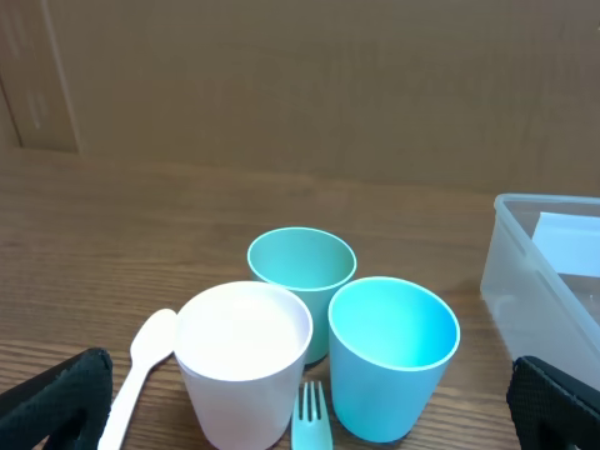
Input: To drag the teal cup seen at column 394, row 326 toward the centre of the photo, which way should it be pulled, right or left?
Output: left
Input: Turn the image a quarter turn counterclockwise. Which of the teal cup seen at column 394, row 326 or the light blue fork seen at column 310, row 431 would then be further right?
Output: the light blue fork
